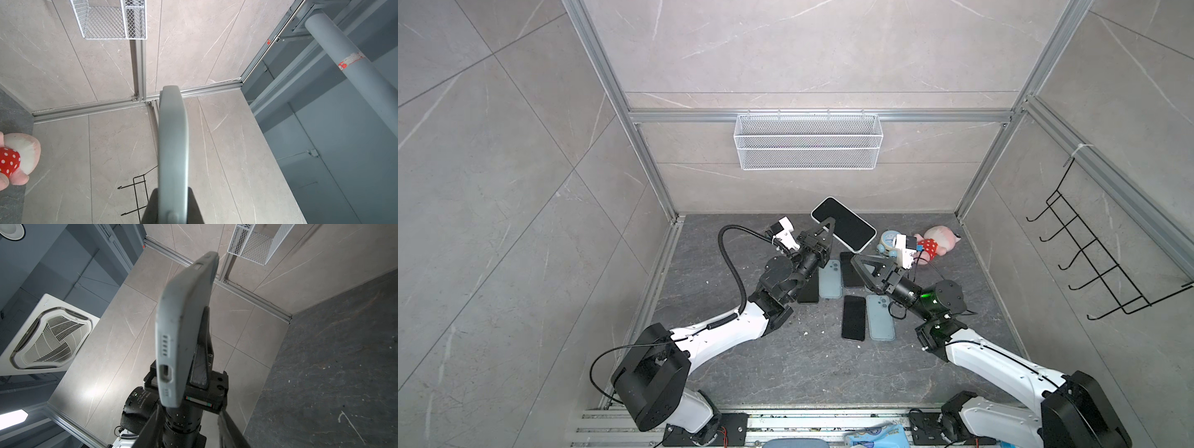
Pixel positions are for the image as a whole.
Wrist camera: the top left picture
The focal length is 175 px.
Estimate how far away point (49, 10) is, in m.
0.408
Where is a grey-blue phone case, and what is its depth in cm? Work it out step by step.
Position in the image: (173, 147)
Edge pixels: (158, 175), (188, 175)
Span in the image = 188 - 158 = 30 px
Real span ≈ 1.1 cm
Depth = focal length * real span / span in the image = 175 * 1.1 / 30 = 6.4 cm
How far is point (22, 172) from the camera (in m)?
0.438
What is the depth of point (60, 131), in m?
0.707
